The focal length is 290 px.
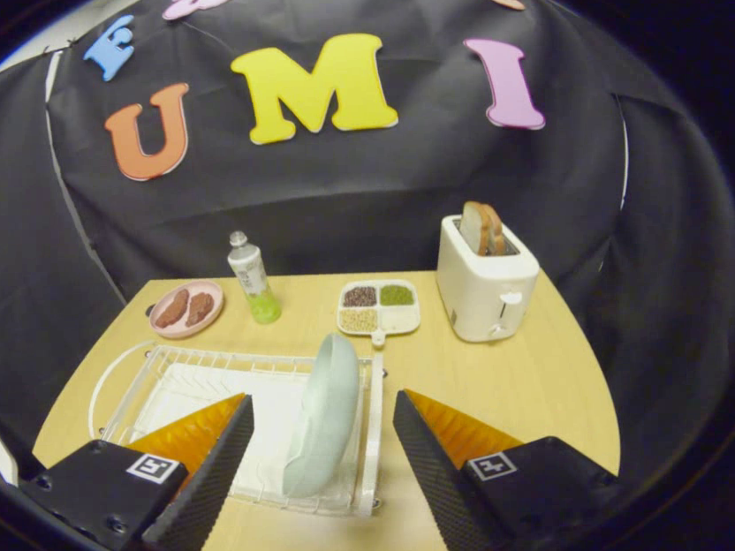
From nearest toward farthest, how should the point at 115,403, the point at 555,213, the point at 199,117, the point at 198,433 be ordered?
the point at 198,433 < the point at 115,403 < the point at 199,117 < the point at 555,213

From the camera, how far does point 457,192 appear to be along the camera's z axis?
24.16 inches

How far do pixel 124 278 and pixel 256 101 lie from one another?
0.825 m

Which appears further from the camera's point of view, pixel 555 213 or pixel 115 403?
pixel 555 213

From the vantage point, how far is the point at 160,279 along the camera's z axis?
0.756 metres

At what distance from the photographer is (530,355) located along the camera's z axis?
17.42 inches

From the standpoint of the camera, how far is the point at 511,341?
479 mm

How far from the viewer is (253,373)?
16.94 inches

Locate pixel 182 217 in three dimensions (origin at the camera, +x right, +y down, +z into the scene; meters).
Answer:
(-0.486, -0.186, 0.629)

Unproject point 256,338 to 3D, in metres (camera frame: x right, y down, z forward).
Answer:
(-0.215, 0.142, 0.516)

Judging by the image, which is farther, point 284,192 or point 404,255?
point 404,255

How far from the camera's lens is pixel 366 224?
670 mm

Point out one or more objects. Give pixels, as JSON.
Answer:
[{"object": "pale green plate", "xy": [327, 415]}, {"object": "white wire dish rack", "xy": [169, 376]}]

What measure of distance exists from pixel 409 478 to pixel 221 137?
0.803 meters

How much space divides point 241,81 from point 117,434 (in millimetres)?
853

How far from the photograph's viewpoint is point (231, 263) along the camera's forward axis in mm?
460

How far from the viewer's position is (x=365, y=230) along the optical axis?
0.678 m

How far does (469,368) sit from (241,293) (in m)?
0.550
